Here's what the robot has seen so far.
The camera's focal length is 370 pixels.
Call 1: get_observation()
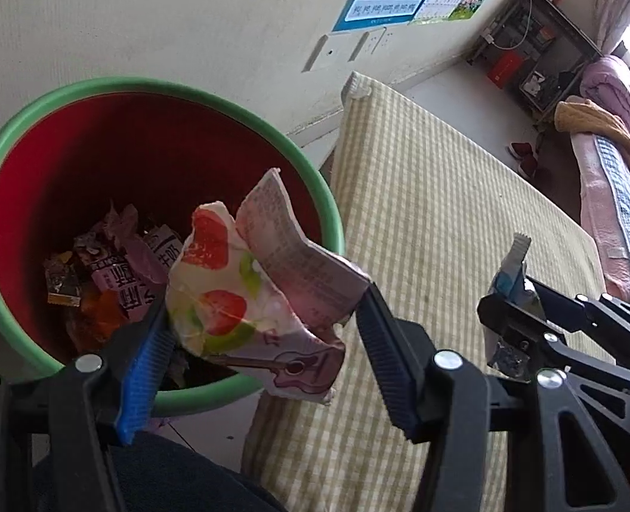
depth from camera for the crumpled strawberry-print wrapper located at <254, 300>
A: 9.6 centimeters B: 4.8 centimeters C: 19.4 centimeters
A
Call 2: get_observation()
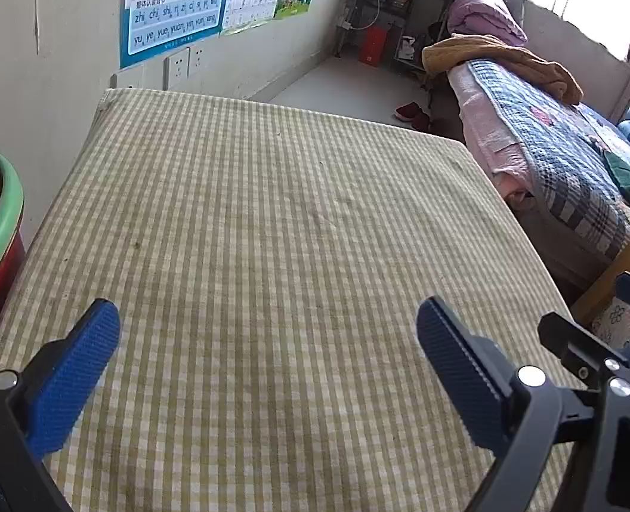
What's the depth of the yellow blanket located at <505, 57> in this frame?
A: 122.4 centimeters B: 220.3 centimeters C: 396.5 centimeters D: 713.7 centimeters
A
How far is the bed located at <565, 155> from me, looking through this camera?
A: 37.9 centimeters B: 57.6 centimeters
B
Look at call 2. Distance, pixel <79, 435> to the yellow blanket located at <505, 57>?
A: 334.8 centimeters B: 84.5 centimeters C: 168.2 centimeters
C
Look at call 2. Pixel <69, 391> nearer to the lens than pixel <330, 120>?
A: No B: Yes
B
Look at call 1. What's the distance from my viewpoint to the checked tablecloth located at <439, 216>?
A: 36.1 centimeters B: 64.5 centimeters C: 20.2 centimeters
A
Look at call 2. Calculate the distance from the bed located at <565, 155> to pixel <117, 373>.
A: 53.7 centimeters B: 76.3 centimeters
B
